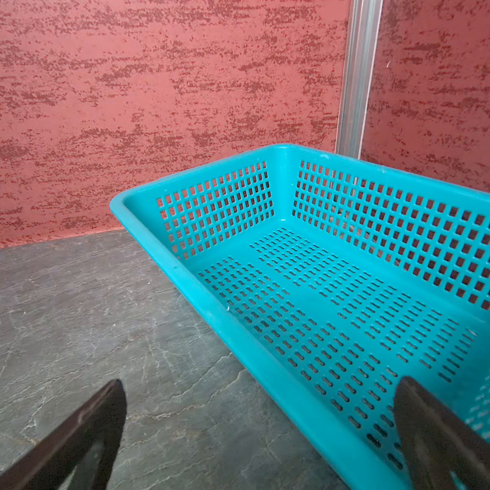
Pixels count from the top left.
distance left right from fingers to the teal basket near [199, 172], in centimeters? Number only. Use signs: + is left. 6.3
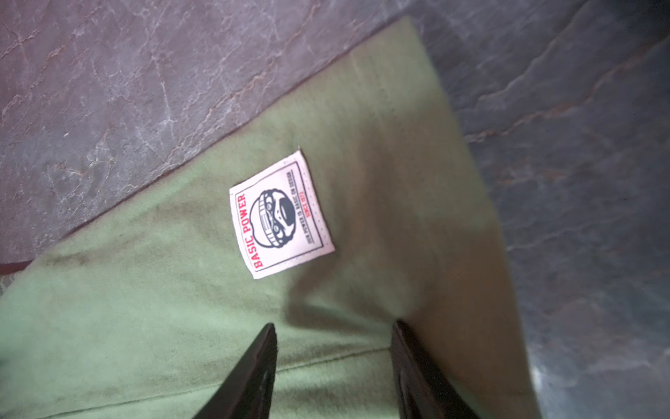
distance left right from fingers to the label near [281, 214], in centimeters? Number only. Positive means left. 2.2
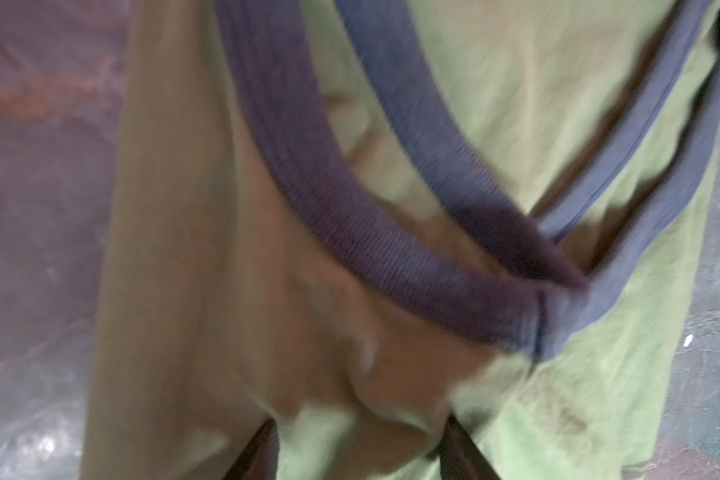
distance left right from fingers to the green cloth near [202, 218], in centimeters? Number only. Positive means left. 3.9
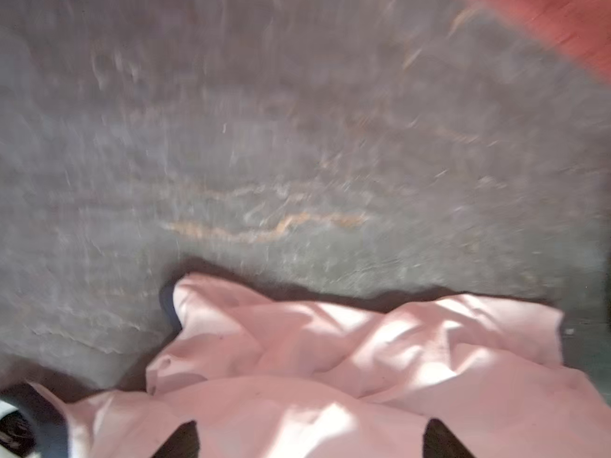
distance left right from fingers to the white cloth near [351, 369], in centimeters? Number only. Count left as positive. -3.7
